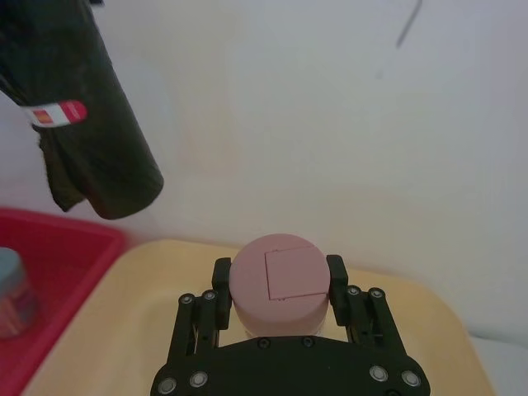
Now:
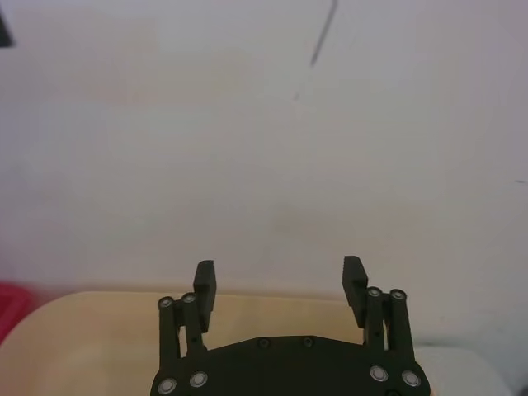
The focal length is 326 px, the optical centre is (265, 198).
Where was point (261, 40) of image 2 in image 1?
[353, 21]
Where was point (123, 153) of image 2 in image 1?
[217, 120]
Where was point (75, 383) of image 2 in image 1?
[155, 317]
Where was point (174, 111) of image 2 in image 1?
[266, 84]
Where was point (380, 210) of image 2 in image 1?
[448, 192]
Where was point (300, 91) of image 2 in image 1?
[383, 71]
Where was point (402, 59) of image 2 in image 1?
[488, 42]
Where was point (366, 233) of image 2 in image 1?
[431, 214]
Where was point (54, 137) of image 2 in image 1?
[163, 102]
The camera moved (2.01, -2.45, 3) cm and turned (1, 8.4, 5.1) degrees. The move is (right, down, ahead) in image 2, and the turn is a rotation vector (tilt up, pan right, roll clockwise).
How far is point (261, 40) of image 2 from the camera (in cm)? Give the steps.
Match in image 1: (353, 21)
Lens distortion: small
Without the rotation = (353, 21) rotated by (-1, -8.4, -5.1) degrees = (288, 28)
Disparity in x = 288 - 261 = 27 px
Pixels from centre = 288 - 265 = 23 px
Depth = (focal length × move right - pixels from centre × move ahead) / disparity = (326 × 2.01 - 23 × 3) / 27 = (655.26 - 69) / 27 = 586.26 / 27 = 21.7 cm
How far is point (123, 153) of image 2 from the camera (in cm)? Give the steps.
Match in image 1: (217, 120)
Lens distortion: small
Without the rotation = (217, 120) rotated by (-1, -8.4, -5.1) degrees = (160, 130)
Disparity in x = 160 - 123 = 37 px
Pixels from centre = 160 - 265 = -105 px
Depth = (focal length × move right - pixels from centre × move ahead) / disparity = (326 × 2.01 - (-105) × 3) / 37 = (655.26 - (-315)) / 37 = 970.26 / 37 = 26.2 cm
